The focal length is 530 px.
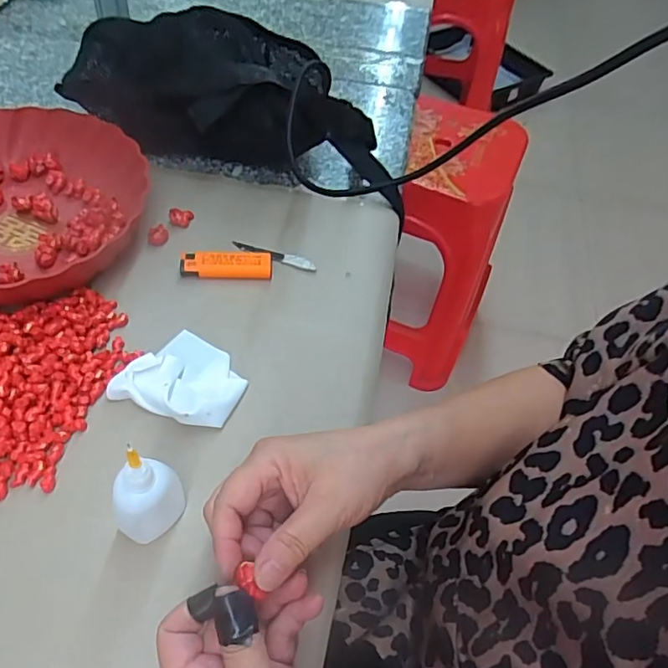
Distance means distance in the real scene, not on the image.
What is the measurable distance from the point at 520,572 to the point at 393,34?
76.3 cm

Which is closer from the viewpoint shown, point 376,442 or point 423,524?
point 376,442

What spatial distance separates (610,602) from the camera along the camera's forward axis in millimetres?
215

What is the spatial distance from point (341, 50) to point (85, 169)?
1.343ft

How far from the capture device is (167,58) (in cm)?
48.9

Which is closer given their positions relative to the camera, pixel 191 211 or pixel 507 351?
pixel 191 211

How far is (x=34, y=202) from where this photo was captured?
1.605ft

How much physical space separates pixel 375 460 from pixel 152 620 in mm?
164

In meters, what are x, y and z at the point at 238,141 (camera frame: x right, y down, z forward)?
(-0.099, -0.183, 0.544)

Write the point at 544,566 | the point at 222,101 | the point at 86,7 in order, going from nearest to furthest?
the point at 544,566, the point at 222,101, the point at 86,7

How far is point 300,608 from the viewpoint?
0.26m

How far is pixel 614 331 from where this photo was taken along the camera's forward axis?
38.0 centimetres

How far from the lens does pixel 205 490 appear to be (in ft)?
1.11

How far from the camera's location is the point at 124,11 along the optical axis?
2.275 feet

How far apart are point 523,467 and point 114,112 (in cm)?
48.8

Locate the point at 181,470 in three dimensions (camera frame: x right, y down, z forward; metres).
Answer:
(-0.108, 0.097, 0.346)

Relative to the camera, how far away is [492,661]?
9.52 inches

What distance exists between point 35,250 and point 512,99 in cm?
211.2

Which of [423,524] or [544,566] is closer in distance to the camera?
[544,566]

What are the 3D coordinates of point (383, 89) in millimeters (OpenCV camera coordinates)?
(51, -289, 714)

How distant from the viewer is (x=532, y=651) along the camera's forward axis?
0.768ft

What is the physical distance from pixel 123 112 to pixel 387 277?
304mm

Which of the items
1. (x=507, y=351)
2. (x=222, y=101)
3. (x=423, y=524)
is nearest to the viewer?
(x=423, y=524)
